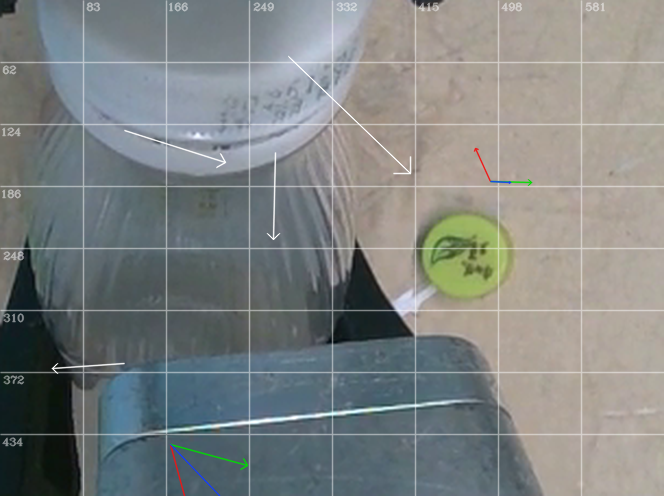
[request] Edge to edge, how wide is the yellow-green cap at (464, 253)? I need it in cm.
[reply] Around 3.1 cm.
